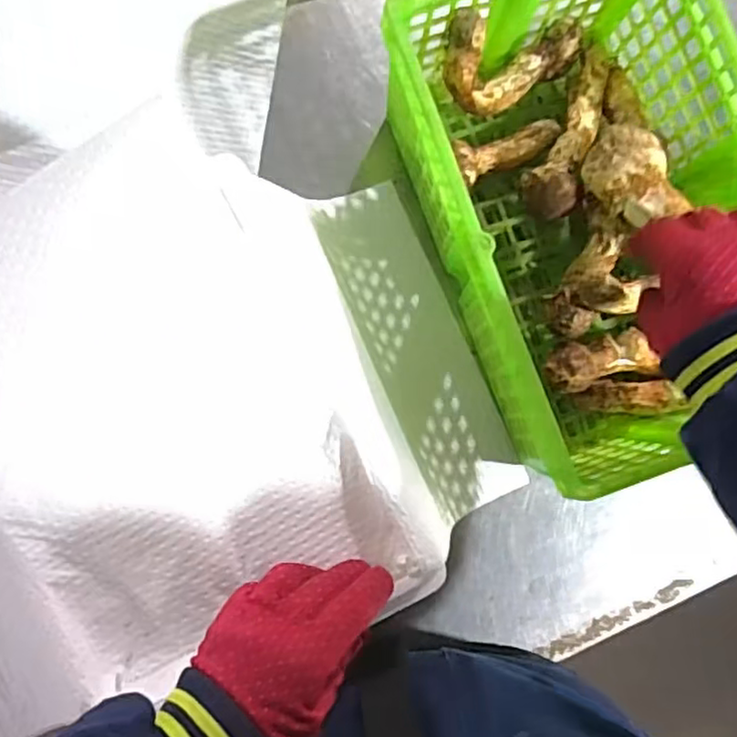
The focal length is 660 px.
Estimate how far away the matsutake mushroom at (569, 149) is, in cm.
48.6
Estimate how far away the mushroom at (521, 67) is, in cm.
47.8
